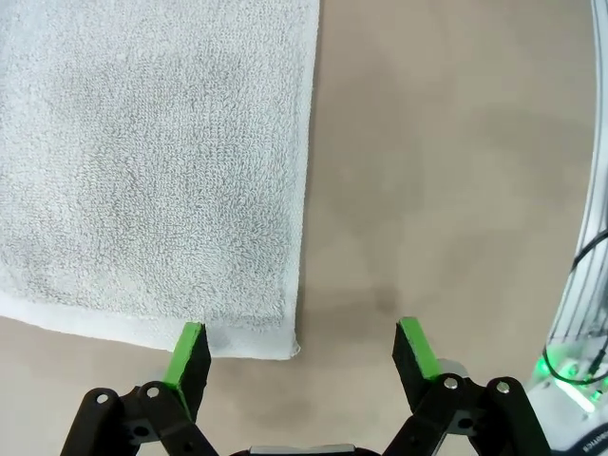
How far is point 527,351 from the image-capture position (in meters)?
0.170

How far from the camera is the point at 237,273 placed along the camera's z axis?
0.146m

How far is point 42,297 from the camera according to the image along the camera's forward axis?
144mm

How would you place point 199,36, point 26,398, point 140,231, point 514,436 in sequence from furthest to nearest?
point 26,398, point 140,231, point 199,36, point 514,436

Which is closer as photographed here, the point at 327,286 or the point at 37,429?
the point at 327,286

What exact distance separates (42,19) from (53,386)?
20.9 centimetres

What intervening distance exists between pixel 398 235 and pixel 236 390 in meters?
0.112

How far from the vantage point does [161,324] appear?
0.151m

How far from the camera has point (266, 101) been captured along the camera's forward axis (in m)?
0.127

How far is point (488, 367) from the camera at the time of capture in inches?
6.69

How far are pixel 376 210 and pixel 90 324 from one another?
0.151 meters

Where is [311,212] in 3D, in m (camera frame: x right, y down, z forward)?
(0.003, -0.009, 0.140)

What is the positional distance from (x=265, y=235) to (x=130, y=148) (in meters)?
0.068

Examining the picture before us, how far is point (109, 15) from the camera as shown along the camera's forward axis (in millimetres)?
111

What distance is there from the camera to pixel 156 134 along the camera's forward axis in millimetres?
128

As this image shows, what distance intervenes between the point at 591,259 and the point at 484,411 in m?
0.373

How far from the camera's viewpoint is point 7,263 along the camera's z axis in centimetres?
13.7

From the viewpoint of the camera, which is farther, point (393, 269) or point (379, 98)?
point (393, 269)

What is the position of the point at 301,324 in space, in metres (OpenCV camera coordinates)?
(-0.001, 0.042, 0.154)

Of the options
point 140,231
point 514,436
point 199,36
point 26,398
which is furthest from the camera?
point 26,398

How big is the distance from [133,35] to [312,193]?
0.103 metres

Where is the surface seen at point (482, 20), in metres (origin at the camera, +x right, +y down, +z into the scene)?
(0.081, -0.097, 0.120)

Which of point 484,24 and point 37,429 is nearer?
point 484,24
